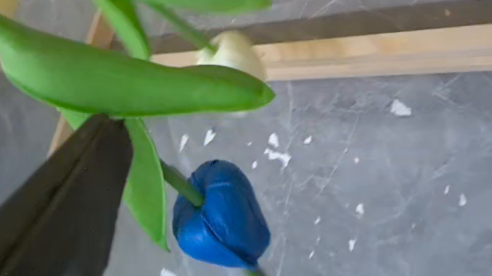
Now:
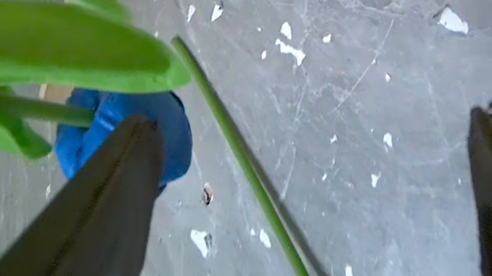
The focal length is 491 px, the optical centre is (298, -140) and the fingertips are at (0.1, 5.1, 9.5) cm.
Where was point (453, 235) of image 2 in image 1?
[412, 268]
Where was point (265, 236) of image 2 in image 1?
out of view
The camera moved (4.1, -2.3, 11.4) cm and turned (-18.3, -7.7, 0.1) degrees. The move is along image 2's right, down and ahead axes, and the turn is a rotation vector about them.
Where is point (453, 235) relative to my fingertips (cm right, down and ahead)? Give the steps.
Same point in image 1: (412, 268)
Lens distortion: small
With the camera's turn undone = (412, 268) rotated by (18.3, 7.7, -0.1) degrees = (458, 62)
Disparity in y = 62 - 235 = -173 px
Pixels from centre = 62 - (-140) = 202 px
Depth = (focal length * move down - pixels from centre * move ahead) / disparity = (491 * (-2.3) - 202 * 11.4) / (-173) = (-1129.3 - 2302.8) / (-173) = -3432.1 / (-173) = 19.8 cm
Right of the camera ~ 6.2 cm
Down from the camera ~ 14.2 cm
Offset = (right, down, depth) - fingertips = (6.2, 14.2, 19.8) - (0.1, 5.1, 9.5) = (6.1, 9.1, 10.3) cm
Between the fingers? no
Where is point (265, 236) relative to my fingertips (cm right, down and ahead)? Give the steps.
Same point in image 1: out of view, so can't triangulate
Depth ~ 25.0 cm
Right of the camera ~ -1.7 cm
Down from the camera ~ 17.9 cm
Offset = (right, down, depth) - fingertips = (-1.7, 17.9, 25.0) - (0.1, 5.1, 9.5) = (-1.8, 12.8, 15.5) cm
Between the fingers? no
